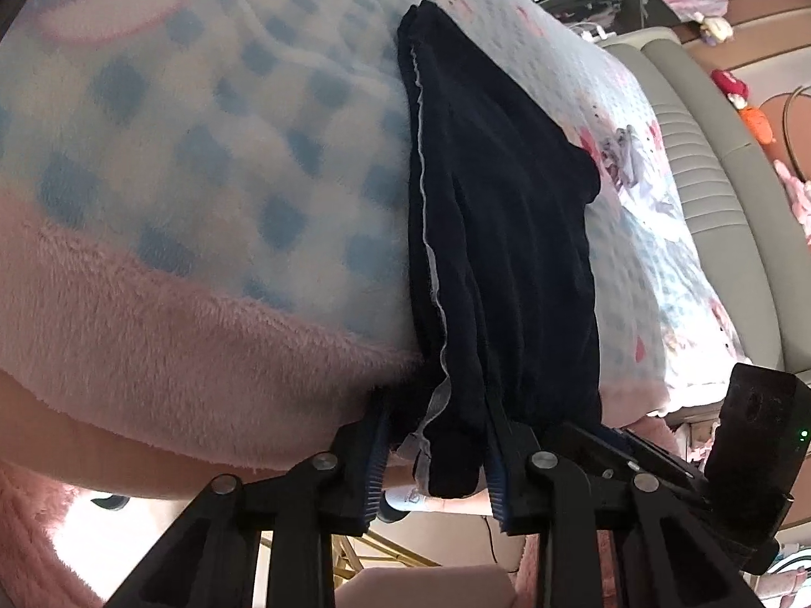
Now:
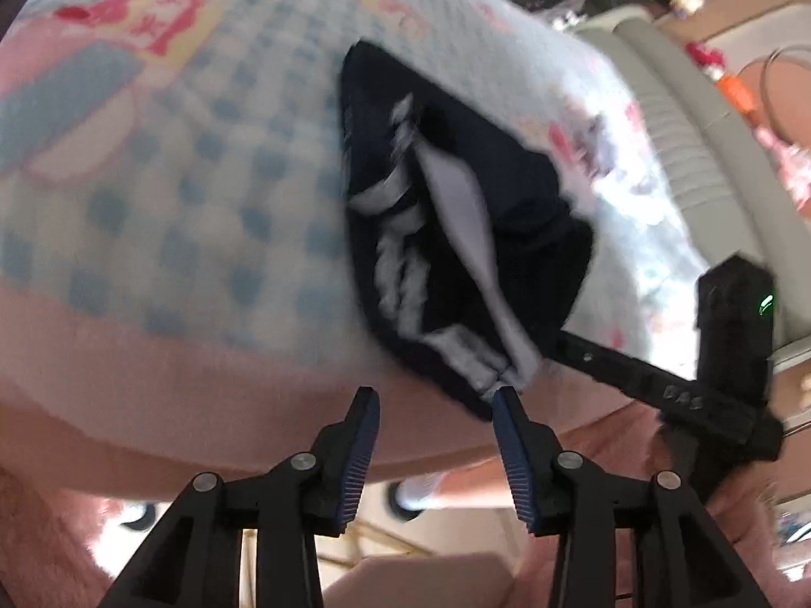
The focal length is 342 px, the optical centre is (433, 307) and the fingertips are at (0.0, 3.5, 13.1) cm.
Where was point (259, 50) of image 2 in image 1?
out of view
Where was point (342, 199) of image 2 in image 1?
[407, 148]
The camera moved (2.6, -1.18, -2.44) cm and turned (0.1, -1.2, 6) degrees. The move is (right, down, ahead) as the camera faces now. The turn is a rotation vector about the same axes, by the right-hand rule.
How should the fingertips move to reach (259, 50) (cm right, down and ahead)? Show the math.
In image 1: out of view, so can't triangulate
Depth by eye ≈ 13.8 cm
Right of the camera ≈ -10.2 cm
Down from the camera ≈ -15.1 cm
From the fingertips = (right, down, depth) − fingertips = (-10.2, -15.1, 13.8) − (0.0, 3.5, 13.1) = (-10.2, -18.6, 0.7) cm
Is that point where the fingertips would close? no
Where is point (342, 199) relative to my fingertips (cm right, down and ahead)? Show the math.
In image 1: (407, 148)
Lens distortion: small
Corrected for the turn = (407, 148) rotated by (-0.1, 1.2, -6) degrees = (398, 152)
Shift in x = 398 − 342 = 56 px
Pixels from centre = 398 − 433 = -35 px
Depth = (focal length × move right − pixels from centre × move ahead) ÷ shift = (342 × 2.6 − (-35) × (-2.44)) ÷ 56 = (889.2 − 85.4) ÷ 56 = 803.8 ÷ 56 = 14.4 cm
Right of the camera ≈ -4.1 cm
Down from the camera ≈ -4.8 cm
From the fingertips = (right, down, depth) − fingertips = (-4.1, -4.8, 14.4) − (0.0, 3.5, 13.1) = (-4.1, -8.3, 1.3) cm
Is that point where the fingertips would close? no
